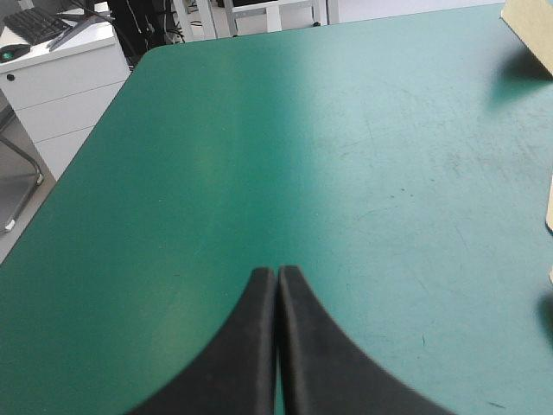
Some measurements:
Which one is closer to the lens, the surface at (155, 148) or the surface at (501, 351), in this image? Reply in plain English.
Looking at the surface at (155, 148) and the surface at (501, 351), what sits nearer the lens is the surface at (501, 351).
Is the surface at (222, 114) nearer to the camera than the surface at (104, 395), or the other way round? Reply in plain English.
In the depth comparison of the surface at (104, 395) and the surface at (222, 114), the closer one is the surface at (104, 395).
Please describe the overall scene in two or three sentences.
A broad green surface fills most of the view, with a dark, two-pronged gripper extending over it from the bottom edge. Pale tan objects are partly visible along the right side, casting shadows on the surface. In the background at the upper left, a black keyboard rests on a white piece of furniture near some dark cables.
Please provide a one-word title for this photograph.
Workspace
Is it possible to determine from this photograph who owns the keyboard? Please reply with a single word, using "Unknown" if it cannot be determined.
Unknown
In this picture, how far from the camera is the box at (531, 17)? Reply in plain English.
From the look of it, the box at (531, 17) is 0.526 m from the camera.
